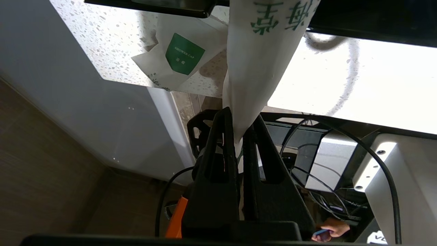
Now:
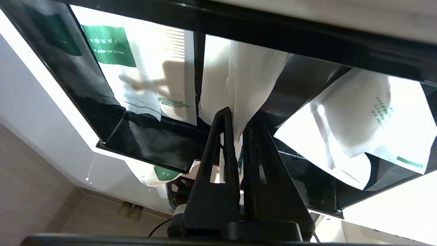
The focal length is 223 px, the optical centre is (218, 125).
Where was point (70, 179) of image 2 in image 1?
[100, 159]
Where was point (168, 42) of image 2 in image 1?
out of view
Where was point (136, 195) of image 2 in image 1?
[162, 170]
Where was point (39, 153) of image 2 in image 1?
[68, 134]
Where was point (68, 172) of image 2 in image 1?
[97, 151]
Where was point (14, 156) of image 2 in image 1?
[47, 136]
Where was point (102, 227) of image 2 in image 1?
[134, 205]
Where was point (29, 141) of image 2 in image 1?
[58, 121]
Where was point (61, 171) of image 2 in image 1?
[90, 150]
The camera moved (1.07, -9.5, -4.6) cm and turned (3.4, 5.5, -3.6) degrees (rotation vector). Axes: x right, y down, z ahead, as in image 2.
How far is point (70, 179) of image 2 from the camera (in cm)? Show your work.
In image 1: (100, 159)
Lens distortion: small
Without the rotation = (100, 159) rotated by (-3.4, -5.5, 3.6) degrees = (67, 166)
Parallax in y = 166 - 179 = -13 px
Pixels from centre = 166 - 125 = 41 px
Depth = (focal length × move down - pixels from centre × move ahead) / parallax = (223 × (-9.5) - 41 × (-4.6)) / (-13) = (-2118.5 - (-188.6)) / (-13) = -1929.9 / (-13) = 148.5 cm
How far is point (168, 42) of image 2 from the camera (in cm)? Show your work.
In image 1: out of view, so can't triangulate
Estimated depth ≈ 12.3 cm
